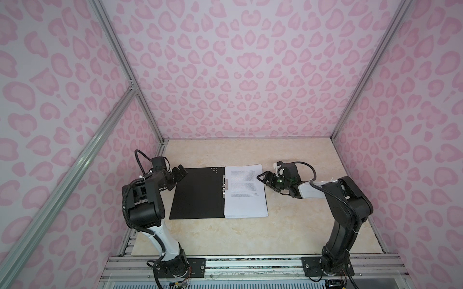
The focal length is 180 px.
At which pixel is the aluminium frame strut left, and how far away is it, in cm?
(67, 182), 56.3 cm
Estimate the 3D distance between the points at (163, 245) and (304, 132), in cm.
105.2
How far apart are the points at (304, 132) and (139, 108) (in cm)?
104.2
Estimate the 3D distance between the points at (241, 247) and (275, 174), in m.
0.368
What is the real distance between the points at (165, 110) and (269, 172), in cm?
72.2
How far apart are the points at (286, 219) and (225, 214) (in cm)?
30.1
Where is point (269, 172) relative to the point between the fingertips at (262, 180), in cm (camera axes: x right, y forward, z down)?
2.6, -8.3, -4.9
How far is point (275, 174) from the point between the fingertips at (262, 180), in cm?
10.7
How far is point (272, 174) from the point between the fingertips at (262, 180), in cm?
11.0
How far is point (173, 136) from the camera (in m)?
1.265
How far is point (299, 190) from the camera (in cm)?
73.2
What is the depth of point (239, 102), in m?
1.062
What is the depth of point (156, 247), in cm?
58.1
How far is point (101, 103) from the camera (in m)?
0.751
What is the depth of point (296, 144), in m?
1.200
